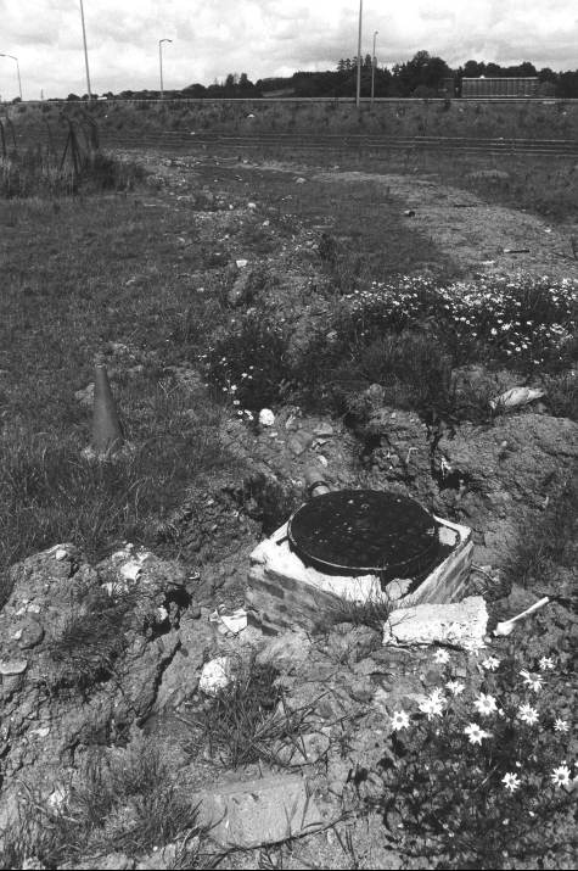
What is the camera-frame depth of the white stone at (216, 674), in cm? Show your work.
Edges: (214, 658), (214, 696)
Physical size parallel to the image plane: about 16.9 cm
Size in pixels = 696 - 658 = 38 px
Focal length: about 700 px
Distance = focal length * physical size / size in pixels = 700 * 16.9 / 38 = 311.3 cm
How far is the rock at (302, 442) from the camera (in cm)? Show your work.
Edges: (288, 449), (313, 434)
Physical size parallel to the image plane: about 21.1 cm
Size in pixels = sqrt((313 - 288)^2 + (449 - 434)^2) = 29 px
Distance = focal length * physical size / size in pixels = 700 * 21.1 / 29 = 509.3 cm
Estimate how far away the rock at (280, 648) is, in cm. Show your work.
Edges: (256, 664), (310, 639)
Physical size parallel to the image plane: about 26.2 cm
Size in pixels = sqrt((310 - 256)^2 + (664 - 639)^2) = 60 px
Distance = focal length * physical size / size in pixels = 700 * 26.2 / 60 = 305.7 cm
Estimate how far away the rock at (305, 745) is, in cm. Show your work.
Edges: (272, 752), (331, 740)
Physical size parallel to the image plane: about 21.3 cm
Size in pixels = sqrt((331 - 272)^2 + (752 - 740)^2) = 60 px
Distance = focal length * physical size / size in pixels = 700 * 21.3 / 60 = 248.5 cm
